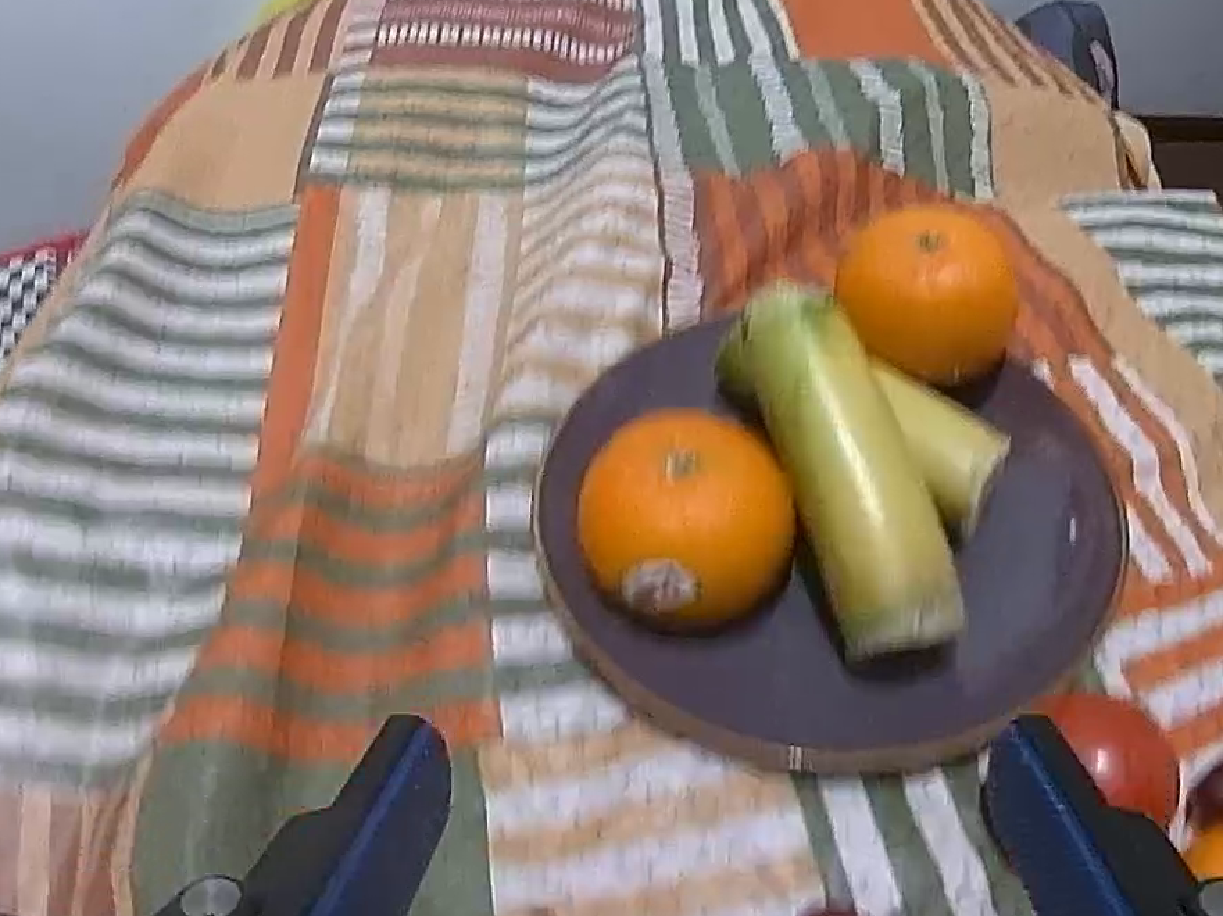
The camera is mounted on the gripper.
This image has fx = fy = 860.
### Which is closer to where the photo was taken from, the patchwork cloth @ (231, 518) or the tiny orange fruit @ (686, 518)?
The tiny orange fruit

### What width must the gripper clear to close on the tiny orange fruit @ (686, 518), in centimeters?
Approx. 6.1 cm

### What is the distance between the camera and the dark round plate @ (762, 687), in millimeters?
Approx. 238 mm

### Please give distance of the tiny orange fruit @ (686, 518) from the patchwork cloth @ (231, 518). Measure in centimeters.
Approx. 18.4 cm

